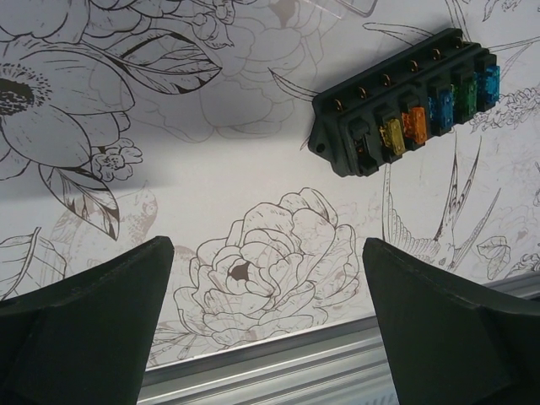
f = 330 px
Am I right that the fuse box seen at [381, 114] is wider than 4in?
No.
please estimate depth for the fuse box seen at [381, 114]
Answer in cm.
16.4cm.
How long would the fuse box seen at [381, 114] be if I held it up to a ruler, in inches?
4.2in.
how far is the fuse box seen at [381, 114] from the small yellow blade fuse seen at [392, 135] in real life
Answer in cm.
1.2cm.
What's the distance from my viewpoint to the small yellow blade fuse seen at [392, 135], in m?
0.166m.
